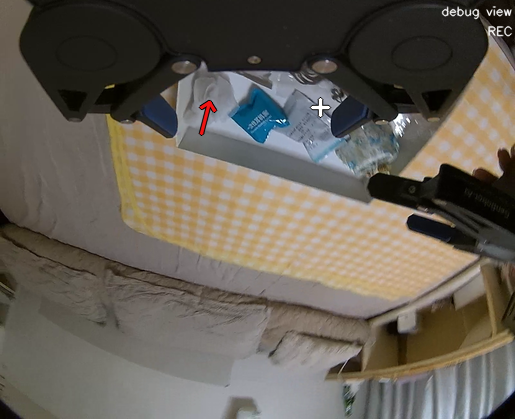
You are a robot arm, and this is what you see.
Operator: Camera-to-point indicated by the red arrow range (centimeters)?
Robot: 28.3cm
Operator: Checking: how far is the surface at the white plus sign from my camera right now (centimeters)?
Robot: 29.8cm
